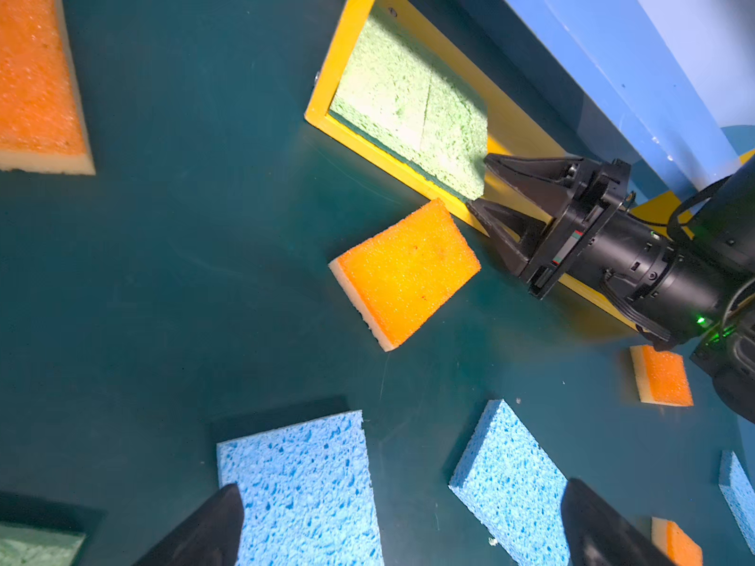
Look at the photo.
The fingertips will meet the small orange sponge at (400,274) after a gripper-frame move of 0.0 in right, 0.3 in up and 5.7 in forward.
